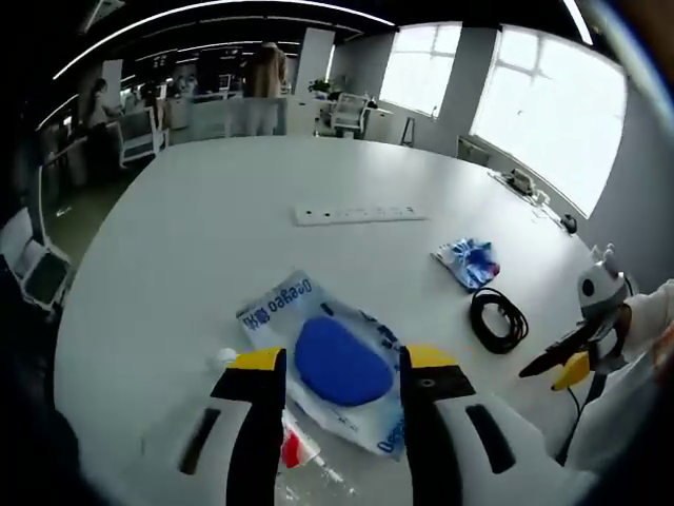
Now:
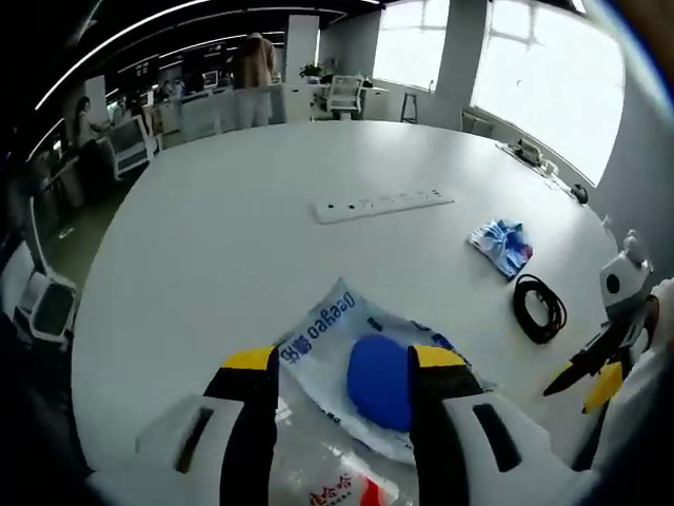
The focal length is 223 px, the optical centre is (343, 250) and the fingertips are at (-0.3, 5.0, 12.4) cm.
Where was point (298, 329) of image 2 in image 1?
[260, 302]
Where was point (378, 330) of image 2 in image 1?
[329, 314]
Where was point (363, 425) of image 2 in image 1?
[303, 391]
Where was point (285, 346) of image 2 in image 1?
[248, 314]
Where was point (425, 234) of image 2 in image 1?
[393, 245]
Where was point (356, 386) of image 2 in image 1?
[303, 358]
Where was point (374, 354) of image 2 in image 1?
[324, 335]
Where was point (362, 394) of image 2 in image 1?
[308, 366]
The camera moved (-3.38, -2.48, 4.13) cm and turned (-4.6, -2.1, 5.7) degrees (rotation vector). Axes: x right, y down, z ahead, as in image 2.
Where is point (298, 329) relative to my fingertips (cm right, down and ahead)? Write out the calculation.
Same point in image 1: (260, 302)
Lens distortion: small
Without the rotation = (260, 302) rotated by (4.6, 2.1, -5.7) degrees = (275, 290)
Disparity in y = 290 − 329 = -39 px
Pixels from centre = 290 − 250 = 40 px
Depth = (focal length × move down − pixels from centre × move ahead) ÷ disparity = (223 × (-2.48) − 40 × 4.13) ÷ (-39) = (-553.04 − 165.2) ÷ (-39) = -718.24 ÷ (-39) = 18.4 cm
Right of the camera ≈ -3.9 cm
Down from the camera ≈ 6.9 cm
From the fingertips = (right, down, depth) − fingertips = (-3.9, 6.9, 18.4) − (-0.3, 5.0, 12.4) = (-3.6, 1.9, 6.0) cm
Between the fingers? no
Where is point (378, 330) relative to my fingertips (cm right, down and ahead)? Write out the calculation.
Same point in image 1: (329, 314)
Lens distortion: too large to triangulate
Depth ≈ 20.6 cm
Right of the camera ≈ 3.5 cm
Down from the camera ≈ 7.8 cm
From the fingertips = (right, down, depth) − fingertips = (3.5, 7.8, 20.6) − (-0.3, 5.0, 12.4) = (3.8, 2.8, 8.2) cm
Between the fingers? no
